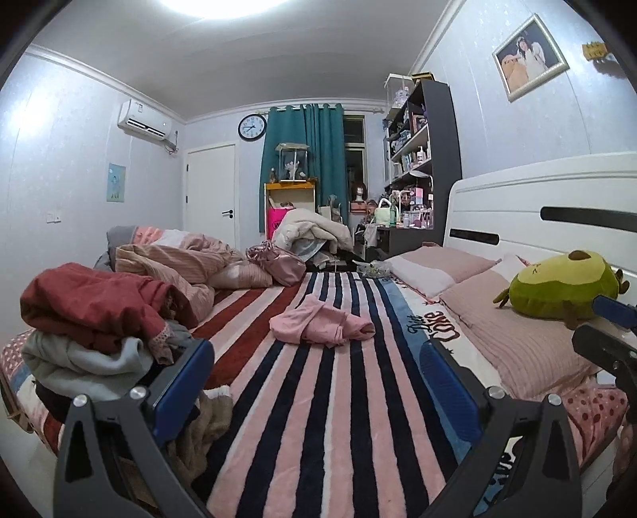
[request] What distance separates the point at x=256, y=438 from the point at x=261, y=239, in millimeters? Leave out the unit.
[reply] 3083
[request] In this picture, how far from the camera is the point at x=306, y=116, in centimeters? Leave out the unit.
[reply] 282.8
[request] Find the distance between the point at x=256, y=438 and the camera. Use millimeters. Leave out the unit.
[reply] 306
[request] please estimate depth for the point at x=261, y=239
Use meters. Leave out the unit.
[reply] 3.243
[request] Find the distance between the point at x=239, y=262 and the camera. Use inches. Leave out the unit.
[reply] 46.9
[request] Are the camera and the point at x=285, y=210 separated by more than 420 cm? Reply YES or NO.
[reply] NO
